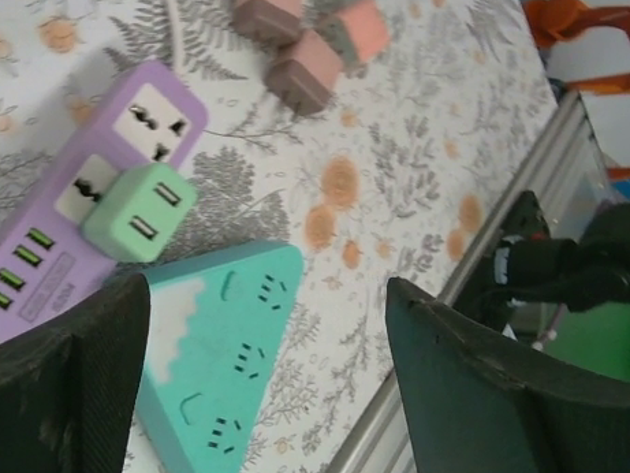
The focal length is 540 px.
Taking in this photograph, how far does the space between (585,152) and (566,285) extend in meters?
0.325

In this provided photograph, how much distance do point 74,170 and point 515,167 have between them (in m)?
0.495

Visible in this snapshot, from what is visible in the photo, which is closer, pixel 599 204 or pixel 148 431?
pixel 148 431

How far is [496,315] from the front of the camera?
1.782ft

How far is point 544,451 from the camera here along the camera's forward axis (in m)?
0.065

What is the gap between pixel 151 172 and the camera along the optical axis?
220 millimetres

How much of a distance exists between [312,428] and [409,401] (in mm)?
275

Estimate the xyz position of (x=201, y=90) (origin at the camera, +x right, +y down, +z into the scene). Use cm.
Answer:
(-7.1, -9.1, 32.8)

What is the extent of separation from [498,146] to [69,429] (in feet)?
1.832

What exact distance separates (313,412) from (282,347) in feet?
0.182

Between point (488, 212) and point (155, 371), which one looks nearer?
point (155, 371)

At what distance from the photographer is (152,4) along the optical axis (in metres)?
0.306

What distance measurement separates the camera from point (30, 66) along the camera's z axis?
0.841 ft

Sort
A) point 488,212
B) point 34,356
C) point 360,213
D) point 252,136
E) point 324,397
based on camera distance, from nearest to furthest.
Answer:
point 34,356
point 252,136
point 324,397
point 360,213
point 488,212

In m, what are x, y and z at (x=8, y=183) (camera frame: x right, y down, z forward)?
(-0.151, -0.026, 0.248)

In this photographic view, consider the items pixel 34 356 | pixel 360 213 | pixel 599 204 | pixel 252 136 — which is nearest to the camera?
pixel 34 356

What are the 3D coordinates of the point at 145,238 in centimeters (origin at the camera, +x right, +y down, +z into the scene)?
(-7.1, 0.1, 21.8)

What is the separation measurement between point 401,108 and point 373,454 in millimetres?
284

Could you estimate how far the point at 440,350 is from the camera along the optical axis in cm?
10.2

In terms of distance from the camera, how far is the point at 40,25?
0.260m

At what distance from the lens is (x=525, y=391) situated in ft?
0.237

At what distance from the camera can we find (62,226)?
0.237m
